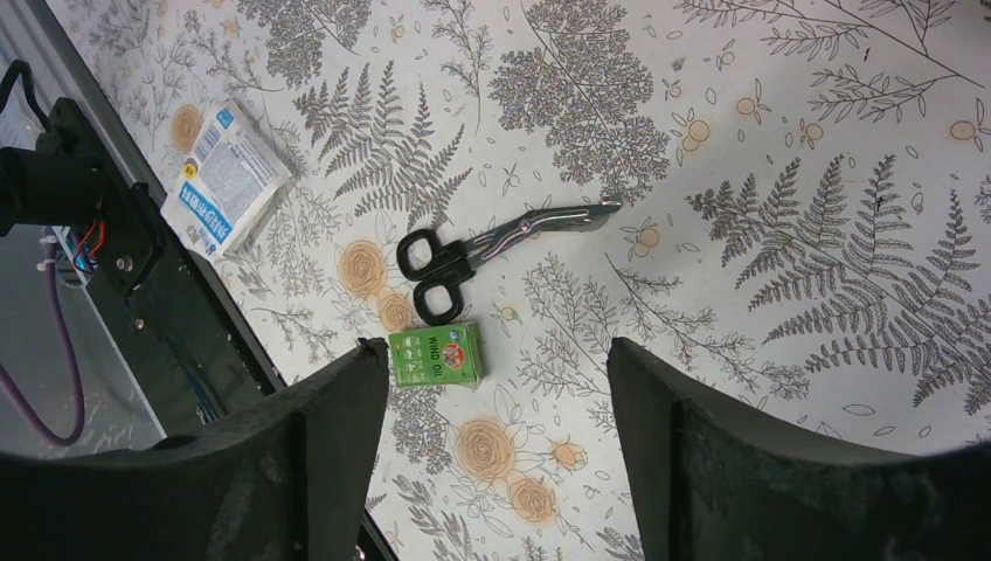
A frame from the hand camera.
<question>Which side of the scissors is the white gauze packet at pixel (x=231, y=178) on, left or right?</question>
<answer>left</answer>
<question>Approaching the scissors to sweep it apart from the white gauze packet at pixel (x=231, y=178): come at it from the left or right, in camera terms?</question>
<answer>left</answer>
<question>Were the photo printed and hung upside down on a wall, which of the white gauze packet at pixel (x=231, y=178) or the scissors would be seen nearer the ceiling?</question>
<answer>the scissors</answer>
